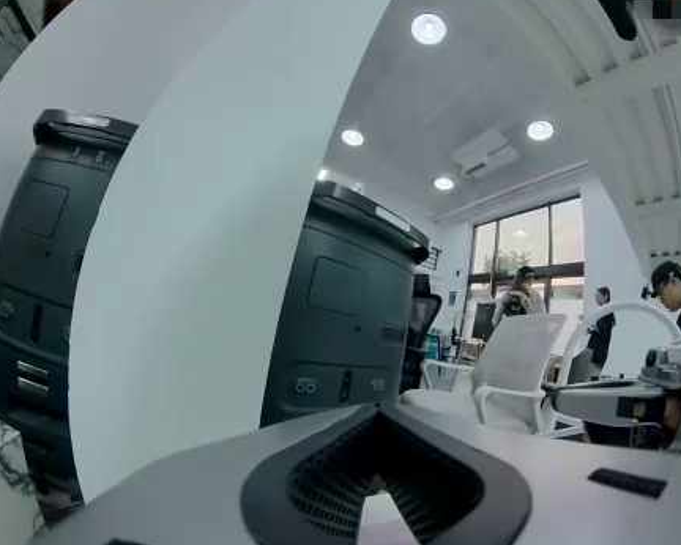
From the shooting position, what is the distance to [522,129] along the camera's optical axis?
3627 mm

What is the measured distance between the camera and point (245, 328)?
0.723ft

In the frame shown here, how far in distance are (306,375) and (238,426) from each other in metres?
0.344

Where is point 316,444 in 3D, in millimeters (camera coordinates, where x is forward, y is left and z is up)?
(69, 10, -58)

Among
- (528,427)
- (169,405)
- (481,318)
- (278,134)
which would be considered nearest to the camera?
(169,405)

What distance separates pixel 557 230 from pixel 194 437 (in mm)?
6305

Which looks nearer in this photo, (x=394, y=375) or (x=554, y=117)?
(x=394, y=375)

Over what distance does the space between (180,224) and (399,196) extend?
23.112 feet

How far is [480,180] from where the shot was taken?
17.519ft

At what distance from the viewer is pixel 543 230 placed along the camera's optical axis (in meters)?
4.309

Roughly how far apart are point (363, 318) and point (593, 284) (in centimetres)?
489.5

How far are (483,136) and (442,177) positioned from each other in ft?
5.542

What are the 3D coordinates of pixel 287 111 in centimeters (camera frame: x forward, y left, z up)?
(25.2, 6.6, 19.0)

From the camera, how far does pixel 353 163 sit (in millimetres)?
6125

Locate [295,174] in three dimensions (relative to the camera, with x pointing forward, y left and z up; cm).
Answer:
(25.0, 5.0, 10.7)

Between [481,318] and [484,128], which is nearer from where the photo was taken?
[481,318]

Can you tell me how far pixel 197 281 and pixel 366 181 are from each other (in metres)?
6.732

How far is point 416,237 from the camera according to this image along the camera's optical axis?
687mm

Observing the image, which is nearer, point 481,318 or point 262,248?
point 262,248

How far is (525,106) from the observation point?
3205 mm

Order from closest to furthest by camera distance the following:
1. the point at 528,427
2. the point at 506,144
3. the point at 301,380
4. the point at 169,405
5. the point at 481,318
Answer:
the point at 169,405 < the point at 301,380 < the point at 528,427 < the point at 481,318 < the point at 506,144

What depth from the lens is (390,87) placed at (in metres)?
4.074

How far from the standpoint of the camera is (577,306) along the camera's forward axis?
3240 mm
